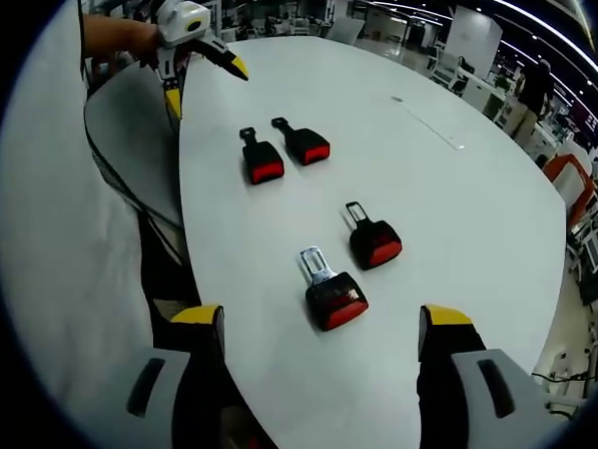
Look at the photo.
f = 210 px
The depth of the surface at (364, 263) is 23 centimetres.
In this photo, of the surface at (380, 59) and the surface at (390, 139), the one closer to the camera is the surface at (390, 139).
The vector from the surface at (380, 59) to the surface at (379, 156) has a length of 106 centimetres.
